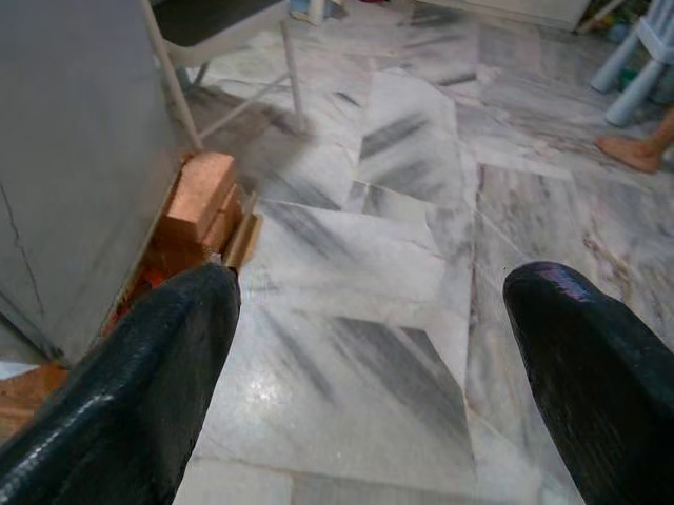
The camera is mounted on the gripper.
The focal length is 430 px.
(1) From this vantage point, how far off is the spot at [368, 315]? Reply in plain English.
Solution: The range from the camera to the spot at [368, 315] is 95.4 centimetres.
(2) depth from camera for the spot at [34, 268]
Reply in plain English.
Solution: The distance from the camera to the spot at [34, 268] is 48.0 centimetres.
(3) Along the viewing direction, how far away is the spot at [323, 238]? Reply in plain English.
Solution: Seen from the camera, the spot at [323, 238] lies at a depth of 107.5 centimetres.
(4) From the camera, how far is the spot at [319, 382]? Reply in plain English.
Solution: The depth of the spot at [319, 382] is 84.9 centimetres.
